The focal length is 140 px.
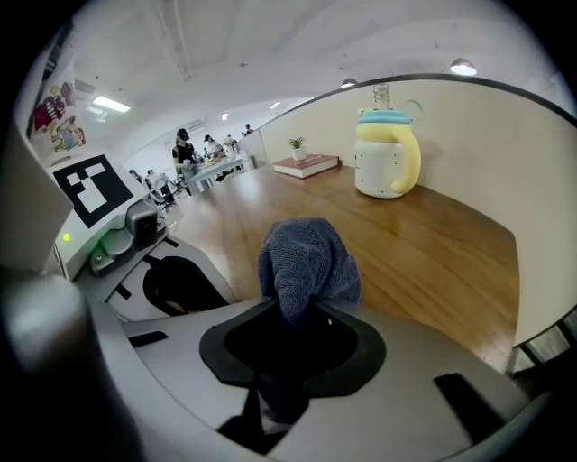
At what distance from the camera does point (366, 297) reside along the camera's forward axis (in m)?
0.118

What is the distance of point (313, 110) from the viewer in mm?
444

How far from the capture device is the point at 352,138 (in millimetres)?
374

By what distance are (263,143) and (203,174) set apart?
36.00 inches

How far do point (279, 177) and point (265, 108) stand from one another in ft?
16.627

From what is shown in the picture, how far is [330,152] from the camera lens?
0.486 meters

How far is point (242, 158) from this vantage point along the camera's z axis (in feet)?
4.687

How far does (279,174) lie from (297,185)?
0.176 m

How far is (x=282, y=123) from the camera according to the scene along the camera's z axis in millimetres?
678

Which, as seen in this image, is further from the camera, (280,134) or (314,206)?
(280,134)

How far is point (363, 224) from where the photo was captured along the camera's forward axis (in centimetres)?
20.0

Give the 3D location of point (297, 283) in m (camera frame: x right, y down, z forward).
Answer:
(0.001, 0.038, 0.093)

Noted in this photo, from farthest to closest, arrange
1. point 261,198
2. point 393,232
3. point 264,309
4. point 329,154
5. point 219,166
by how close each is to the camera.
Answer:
point 219,166 > point 329,154 > point 261,198 > point 393,232 > point 264,309

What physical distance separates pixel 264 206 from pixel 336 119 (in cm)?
39.1

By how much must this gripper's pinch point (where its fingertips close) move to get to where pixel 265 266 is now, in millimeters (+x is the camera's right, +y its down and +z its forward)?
(-18, -22, 2)

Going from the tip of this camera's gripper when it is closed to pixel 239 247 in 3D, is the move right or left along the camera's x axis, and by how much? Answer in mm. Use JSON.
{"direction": "left", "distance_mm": 88}

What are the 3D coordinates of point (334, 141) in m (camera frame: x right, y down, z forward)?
(0.142, -0.325, 0.440)

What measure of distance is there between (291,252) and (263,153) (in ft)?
4.447

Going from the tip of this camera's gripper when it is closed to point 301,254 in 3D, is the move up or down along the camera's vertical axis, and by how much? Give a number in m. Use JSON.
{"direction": "up", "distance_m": 0.034}

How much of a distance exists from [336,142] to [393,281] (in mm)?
489

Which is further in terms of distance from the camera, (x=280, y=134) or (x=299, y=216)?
(x=280, y=134)

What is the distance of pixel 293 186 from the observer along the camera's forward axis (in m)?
0.382

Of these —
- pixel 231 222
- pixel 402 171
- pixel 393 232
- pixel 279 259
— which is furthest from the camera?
pixel 231 222

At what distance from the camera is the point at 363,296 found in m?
0.119

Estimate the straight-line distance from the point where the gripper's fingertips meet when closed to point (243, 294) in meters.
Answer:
0.071

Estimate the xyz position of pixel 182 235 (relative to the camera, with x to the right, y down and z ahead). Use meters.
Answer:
(-0.299, 0.017, 0.297)

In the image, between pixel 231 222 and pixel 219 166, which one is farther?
pixel 219 166
